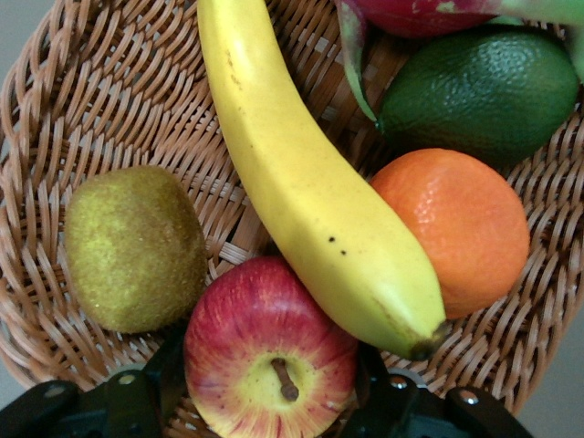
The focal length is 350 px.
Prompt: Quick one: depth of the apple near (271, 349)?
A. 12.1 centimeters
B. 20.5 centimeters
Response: A.

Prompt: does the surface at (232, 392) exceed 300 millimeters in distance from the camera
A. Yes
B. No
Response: B.

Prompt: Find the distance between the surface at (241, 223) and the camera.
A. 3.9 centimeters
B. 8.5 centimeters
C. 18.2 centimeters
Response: C.

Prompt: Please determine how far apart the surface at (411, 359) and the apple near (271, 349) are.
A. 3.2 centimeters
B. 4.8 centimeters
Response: B.

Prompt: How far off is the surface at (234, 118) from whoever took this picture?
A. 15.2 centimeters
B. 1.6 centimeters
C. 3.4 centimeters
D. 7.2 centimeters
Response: A.

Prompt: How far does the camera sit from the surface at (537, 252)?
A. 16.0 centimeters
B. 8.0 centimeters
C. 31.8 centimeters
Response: A.

